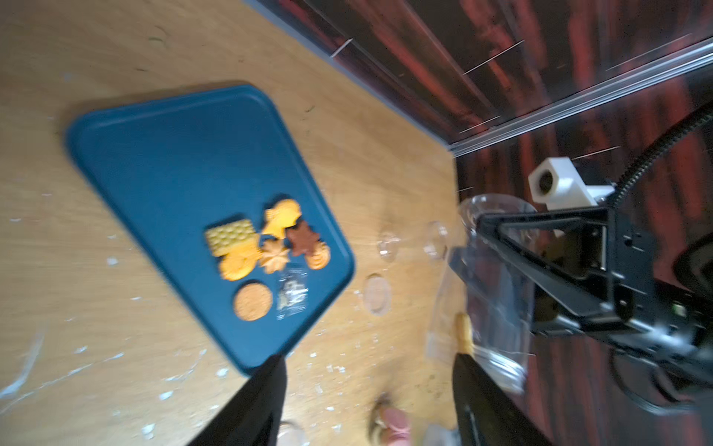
Zoomed in at the bottom of this image and scrolling up, which of the brown star or the tan cookie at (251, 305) comes into view first?
A: the brown star
B: the tan cookie
=> B
From the wrist camera's view, if the gripper slides left, is it moving away from or toward the tan cookie?
A: away from
B: toward
=> B
From the wrist camera's view, if the gripper slides left, is it moving away from or toward the brown star?
A: away from
B: toward
=> B
If this image were a map with north pointing down, which of the tan cookie or the brown star would lie further north?
A: the tan cookie
B: the brown star
=> A
